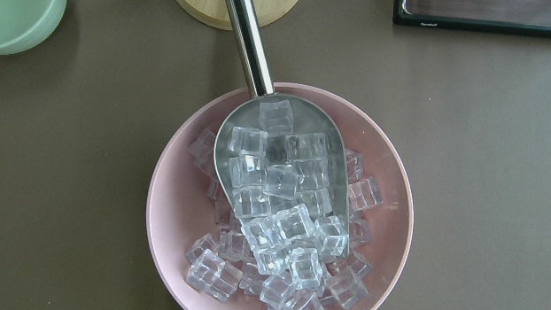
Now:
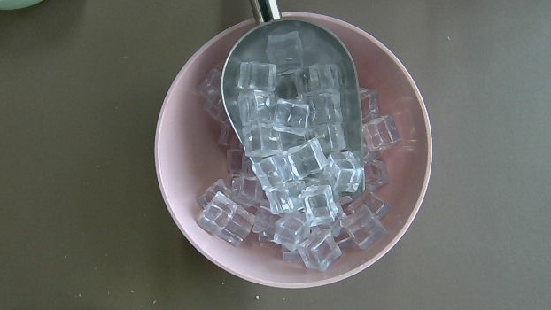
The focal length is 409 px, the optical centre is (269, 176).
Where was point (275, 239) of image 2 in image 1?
[260, 297]
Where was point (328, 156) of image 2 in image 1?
[314, 220]
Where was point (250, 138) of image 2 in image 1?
[240, 200]
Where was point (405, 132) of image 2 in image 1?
[387, 192]
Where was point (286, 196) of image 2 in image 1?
[273, 258]
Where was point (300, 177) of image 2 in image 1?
[288, 240]
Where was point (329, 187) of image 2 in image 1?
[315, 251]
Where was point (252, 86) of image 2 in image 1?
[243, 151]
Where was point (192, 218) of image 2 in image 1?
[180, 274]
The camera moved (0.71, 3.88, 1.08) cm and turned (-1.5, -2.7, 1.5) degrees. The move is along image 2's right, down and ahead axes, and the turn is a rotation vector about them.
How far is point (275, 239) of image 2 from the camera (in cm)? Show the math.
Same point in image 1: (260, 297)
Lens distortion: small
Corrected for the turn = (260, 297) rotated by (1.5, 2.7, -1.5) degrees = (282, 285)
Shift in y = 285 − 239 = 46 px
Pixels from centre = 285 − 176 = 109 px
Depth = (focal length × move down − pixels from centre × move ahead) ÷ shift = (409 × 3.88 − 109 × 1.08) ÷ 46 = (1586.92 − 117.72) ÷ 46 = 1469.2 ÷ 46 = 31.9 cm
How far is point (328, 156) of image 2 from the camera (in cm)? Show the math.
Same point in image 1: (314, 220)
Lens distortion: small
Corrected for the turn = (314, 220) rotated by (1.5, 2.7, -1.5) degrees = (334, 208)
Shift in y = 208 − 156 = 52 px
Pixels from centre = 208 − 176 = 32 px
Depth = (focal length × move down − pixels from centre × move ahead) ÷ shift = (409 × 3.88 − 32 × 1.08) ÷ 52 = (1586.92 − 34.56) ÷ 52 = 1552.36 ÷ 52 = 29.9 cm
